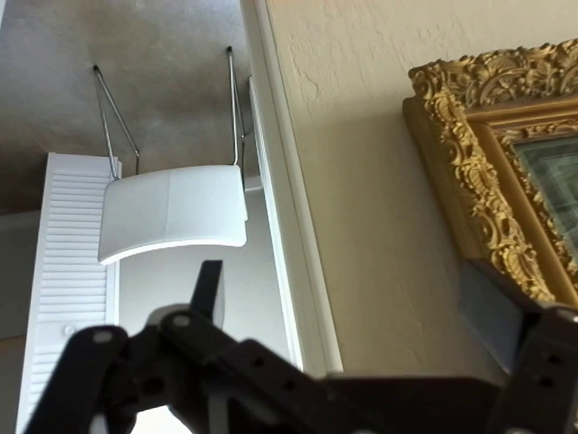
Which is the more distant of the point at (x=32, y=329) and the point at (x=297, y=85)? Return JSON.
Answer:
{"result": "point at (x=32, y=329)"}
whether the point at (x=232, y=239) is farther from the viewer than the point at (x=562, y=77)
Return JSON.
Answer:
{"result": true}
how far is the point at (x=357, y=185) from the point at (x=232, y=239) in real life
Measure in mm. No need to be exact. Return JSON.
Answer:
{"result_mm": 982}
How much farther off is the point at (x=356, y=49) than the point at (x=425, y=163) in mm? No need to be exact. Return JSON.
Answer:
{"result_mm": 70}
